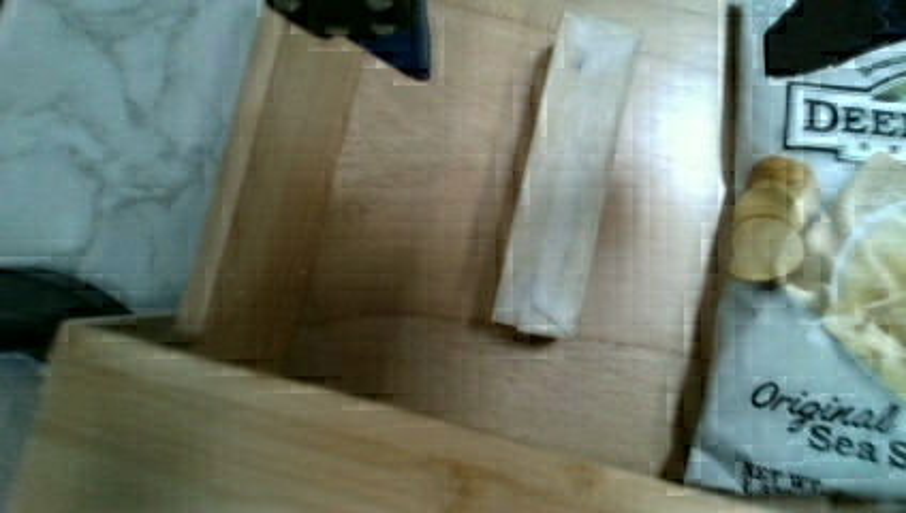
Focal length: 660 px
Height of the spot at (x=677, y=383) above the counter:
1.2 inches
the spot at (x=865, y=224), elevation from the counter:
2.5 inches
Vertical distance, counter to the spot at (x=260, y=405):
5.0 inches
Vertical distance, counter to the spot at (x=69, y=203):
0.0 inches
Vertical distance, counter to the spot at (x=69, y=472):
5.0 inches
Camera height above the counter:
11.9 inches
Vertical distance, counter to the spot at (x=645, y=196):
1.1 inches
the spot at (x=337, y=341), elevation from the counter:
1.2 inches
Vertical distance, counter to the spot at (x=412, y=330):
1.2 inches
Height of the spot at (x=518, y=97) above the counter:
1.1 inches
